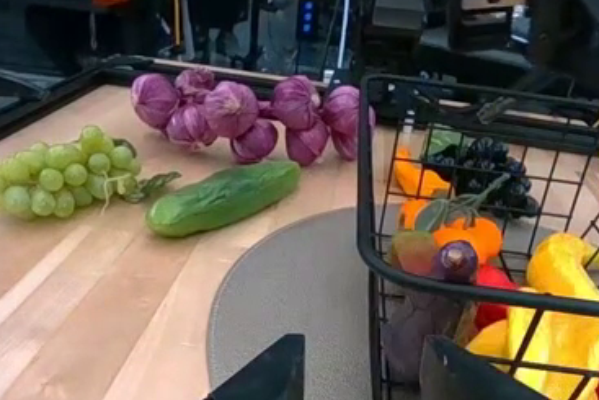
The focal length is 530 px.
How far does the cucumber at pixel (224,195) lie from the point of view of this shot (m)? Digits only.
0.428

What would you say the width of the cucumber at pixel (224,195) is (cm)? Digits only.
4.1

